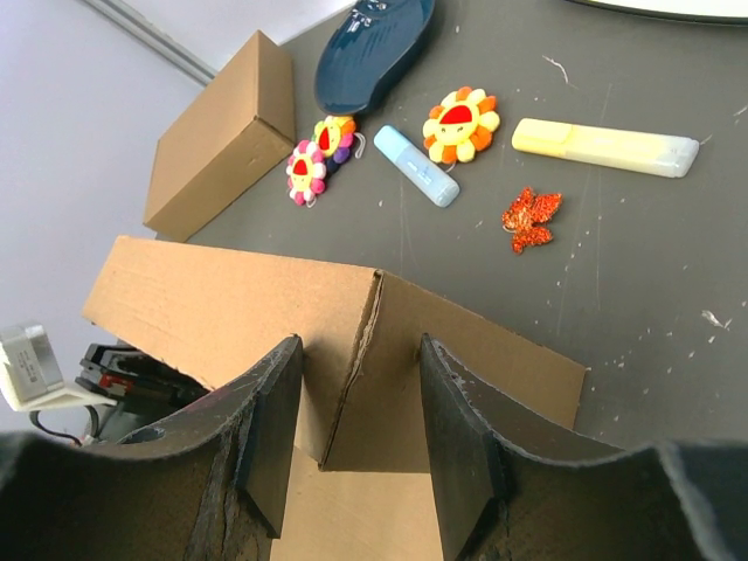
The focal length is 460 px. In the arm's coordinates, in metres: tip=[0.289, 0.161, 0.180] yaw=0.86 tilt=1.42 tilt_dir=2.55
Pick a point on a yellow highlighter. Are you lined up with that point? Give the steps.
Yellow highlighter: at (658, 154)
Spot straight below the gripper: (362, 346)
Offset right in the picture ≈ 0.097 m
Offset up in the picture ≈ 0.137 m
Picture right, in the arm's axes = (cos(yaw), sin(yaw)) = (cos(0.86), sin(0.86)) = (0.652, 0.758)
Picture up, in the arm's axes = (-sin(yaw), cos(yaw)) = (-0.758, 0.652)
Move = offset right · picture right + offset up · picture up = 0.097 · (0.652, 0.758) + 0.137 · (-0.758, 0.652) = (-0.041, 0.163) m
Target = tip + move = (0.289, 0.161) + (-0.041, 0.163) = (0.248, 0.324) m
Length of the move = √((-0.041)² + 0.163²) = 0.168 m
Lined up (within 0.02 m)? 0.168 ≥ 0.02, so no
